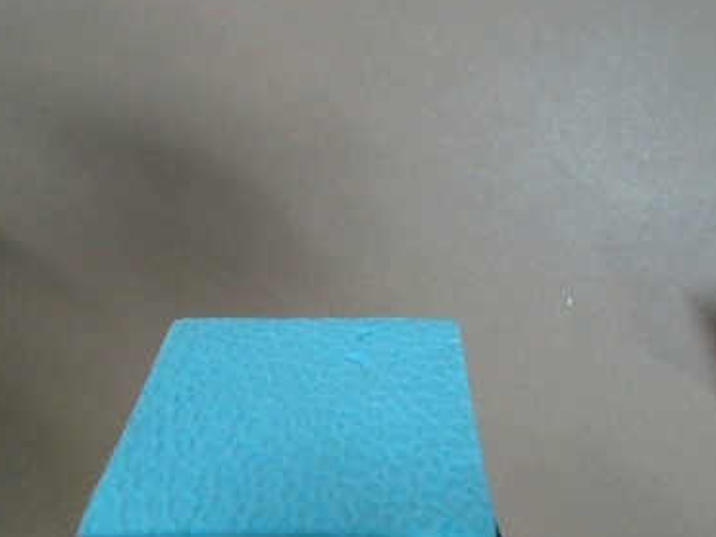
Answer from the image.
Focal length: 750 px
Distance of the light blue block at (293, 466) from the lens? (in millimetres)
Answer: 118
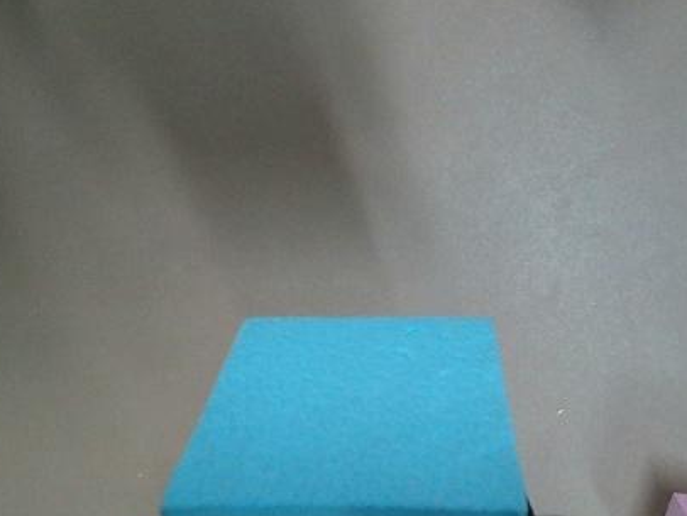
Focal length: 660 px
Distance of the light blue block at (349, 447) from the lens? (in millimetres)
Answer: 118
